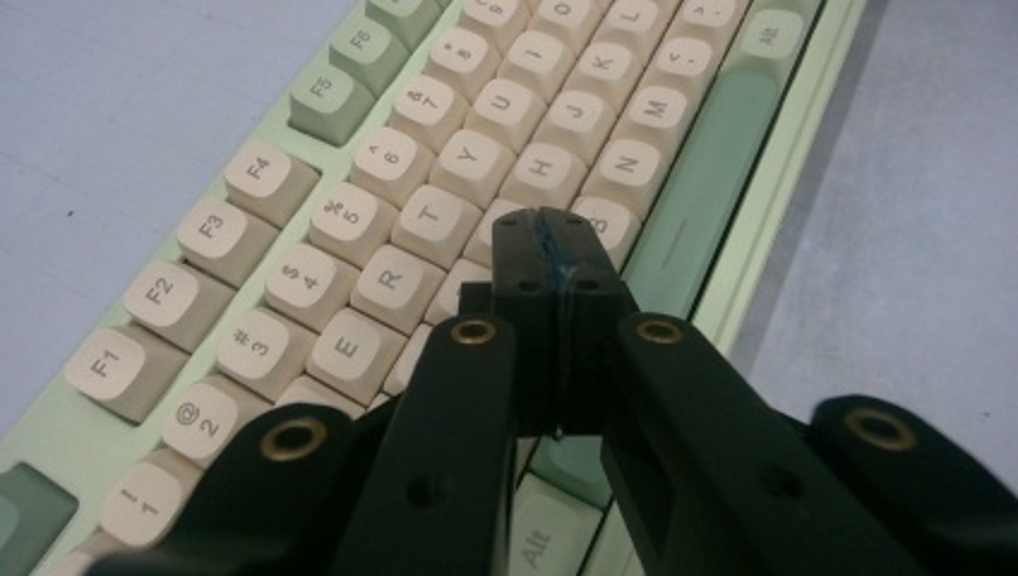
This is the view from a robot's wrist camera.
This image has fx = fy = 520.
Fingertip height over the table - 4.2 centimetres.
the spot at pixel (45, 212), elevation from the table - 0.0 centimetres.
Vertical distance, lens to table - 13.9 centimetres.
